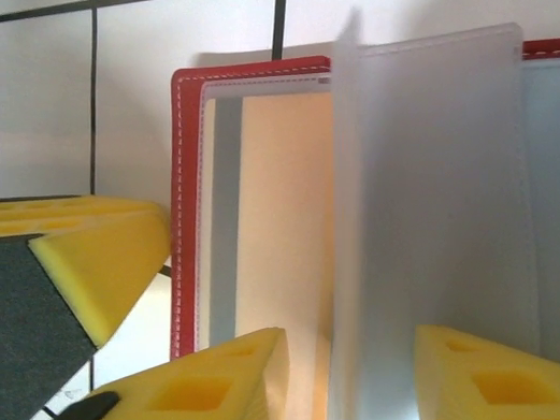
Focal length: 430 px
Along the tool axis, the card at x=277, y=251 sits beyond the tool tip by 2.7cm.
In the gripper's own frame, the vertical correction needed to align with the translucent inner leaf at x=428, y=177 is 3.3cm up.
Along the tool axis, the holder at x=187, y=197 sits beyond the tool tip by 5.2cm.
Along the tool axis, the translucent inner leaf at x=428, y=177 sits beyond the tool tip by 1.8cm.
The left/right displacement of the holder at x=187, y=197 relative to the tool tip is 5.1cm left.
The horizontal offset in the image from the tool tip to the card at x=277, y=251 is 1.9cm left.
